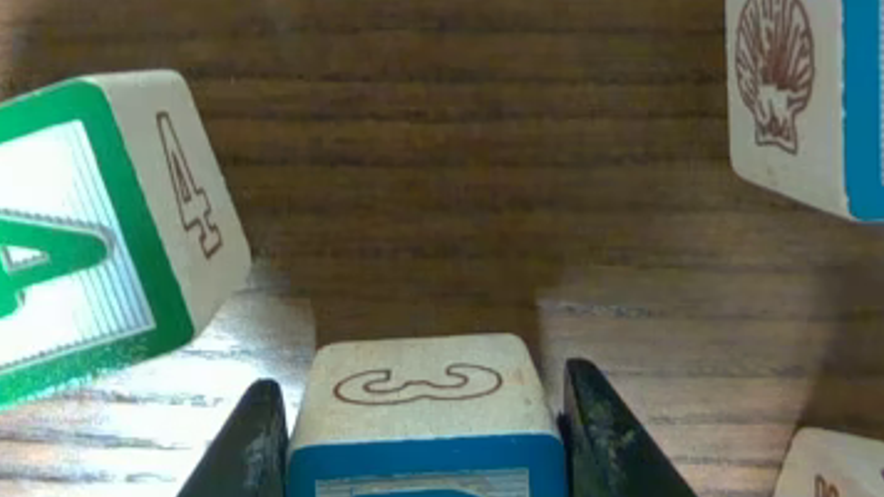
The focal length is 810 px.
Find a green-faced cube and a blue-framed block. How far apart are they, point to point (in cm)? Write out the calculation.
Green-faced cube: at (53, 232), depth ≈ 8.3 cm
Blue-framed block: at (363, 468), depth ≈ 8.4 cm
Offset in the image plane ≈ 4.1 cm
Depth offset = 8.4 − 8.3 = 0.1 cm
Straight-line distance = √(offset in the image plane² + depth offset²) = √(4.1² + 0.1²) = 4.1 cm
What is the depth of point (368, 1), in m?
0.11
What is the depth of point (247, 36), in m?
0.11
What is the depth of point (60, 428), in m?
0.12
